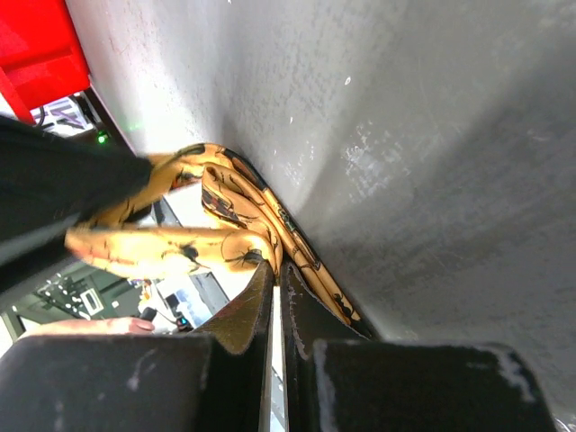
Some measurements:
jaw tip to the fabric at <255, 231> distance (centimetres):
2
